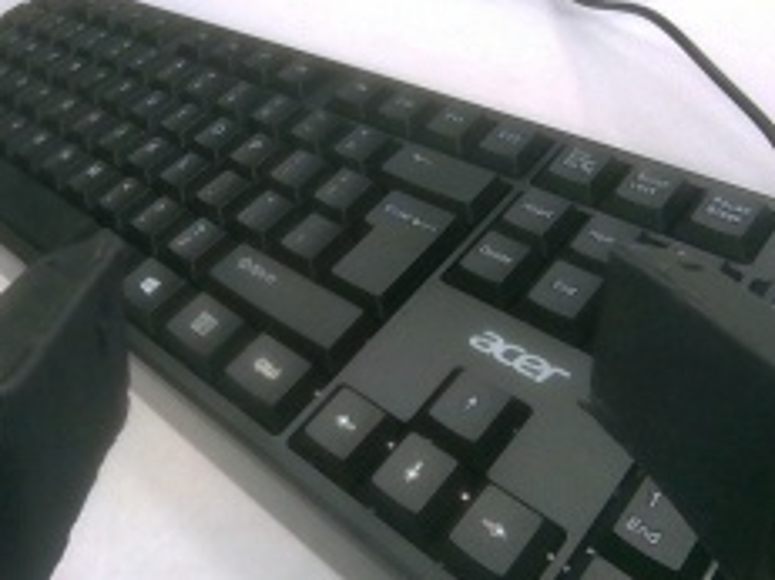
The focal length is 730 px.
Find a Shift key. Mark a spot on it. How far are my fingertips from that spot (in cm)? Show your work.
Where the fingertips would meet: pixel (351, 277), depth ~ 11.2 cm
Shift key: pixel (306, 313), depth ~ 18.3 cm
Forward = object depth - fingertip depth = 18.3 - 11.2 = 7.1 cm
Right of the fingertips ~ -0.6 cm
Down from the fingertips ~ 1.3 cm
Straight-line distance = sqrt(forward**2 + right**2 + down**2) = sqrt(7.1**2 + (-0.6)**2 + 1.3**2) = 7.2 cm
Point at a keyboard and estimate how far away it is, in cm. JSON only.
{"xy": [370, 226], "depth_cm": 20.0}
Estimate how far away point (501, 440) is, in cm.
14.9
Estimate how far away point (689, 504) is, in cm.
7.8
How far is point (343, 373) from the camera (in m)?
0.17
